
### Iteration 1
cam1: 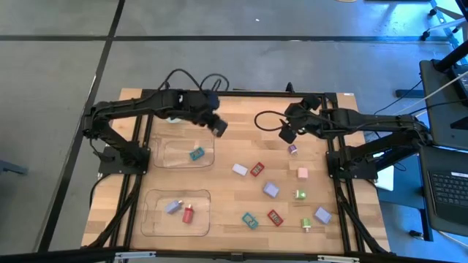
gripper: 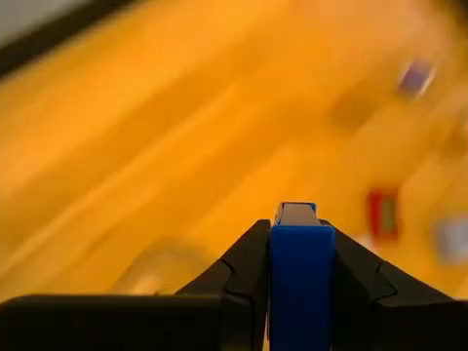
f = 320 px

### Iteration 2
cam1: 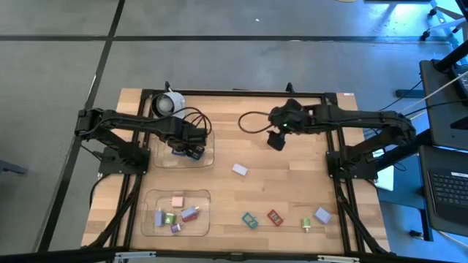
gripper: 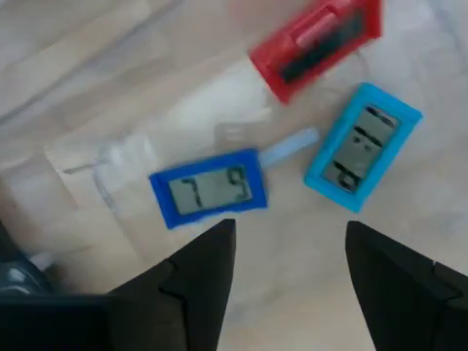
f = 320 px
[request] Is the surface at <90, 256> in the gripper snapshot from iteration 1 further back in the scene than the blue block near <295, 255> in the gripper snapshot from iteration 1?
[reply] Yes
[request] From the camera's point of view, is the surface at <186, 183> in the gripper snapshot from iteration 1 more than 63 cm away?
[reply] No
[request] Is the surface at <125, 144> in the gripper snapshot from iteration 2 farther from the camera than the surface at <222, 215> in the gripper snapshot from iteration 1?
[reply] No
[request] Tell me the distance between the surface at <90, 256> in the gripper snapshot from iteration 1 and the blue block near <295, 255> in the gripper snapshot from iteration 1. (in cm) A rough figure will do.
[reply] 30 cm
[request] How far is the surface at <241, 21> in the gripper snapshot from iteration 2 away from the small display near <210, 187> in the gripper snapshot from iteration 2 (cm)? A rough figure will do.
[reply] 9 cm
